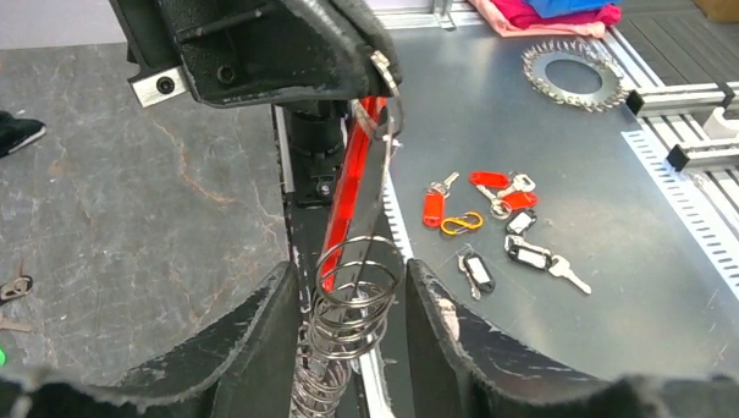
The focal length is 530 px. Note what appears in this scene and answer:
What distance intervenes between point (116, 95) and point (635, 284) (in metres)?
0.689

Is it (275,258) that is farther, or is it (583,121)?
(583,121)

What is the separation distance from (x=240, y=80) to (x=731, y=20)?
310.3cm

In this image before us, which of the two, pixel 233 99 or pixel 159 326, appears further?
pixel 159 326

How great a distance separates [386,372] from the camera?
19.35 inches

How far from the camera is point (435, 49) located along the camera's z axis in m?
0.828

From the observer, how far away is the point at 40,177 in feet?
2.002

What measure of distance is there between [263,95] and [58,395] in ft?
0.423

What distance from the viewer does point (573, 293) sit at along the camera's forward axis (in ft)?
1.844

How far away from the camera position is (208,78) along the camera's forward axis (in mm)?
167

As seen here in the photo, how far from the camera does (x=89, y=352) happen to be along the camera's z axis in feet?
1.585

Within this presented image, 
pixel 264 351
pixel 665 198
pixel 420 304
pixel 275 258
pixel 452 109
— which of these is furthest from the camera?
pixel 452 109

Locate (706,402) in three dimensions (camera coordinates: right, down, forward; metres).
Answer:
(0.021, 0.012, 0.033)

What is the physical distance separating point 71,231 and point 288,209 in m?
0.237

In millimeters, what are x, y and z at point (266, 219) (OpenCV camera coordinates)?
(-117, 12, 597)

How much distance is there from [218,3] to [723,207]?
2.292 feet

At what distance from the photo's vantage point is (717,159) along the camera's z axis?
69.2cm

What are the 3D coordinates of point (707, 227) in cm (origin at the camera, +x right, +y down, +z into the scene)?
(40.4, 2.3, 63.6)

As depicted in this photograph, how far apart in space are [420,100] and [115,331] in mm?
483

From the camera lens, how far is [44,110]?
2.242 ft

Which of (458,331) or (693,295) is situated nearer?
(458,331)

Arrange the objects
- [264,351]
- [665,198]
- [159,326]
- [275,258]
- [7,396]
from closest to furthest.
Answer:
[7,396] → [264,351] → [159,326] → [275,258] → [665,198]

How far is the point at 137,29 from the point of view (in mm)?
171
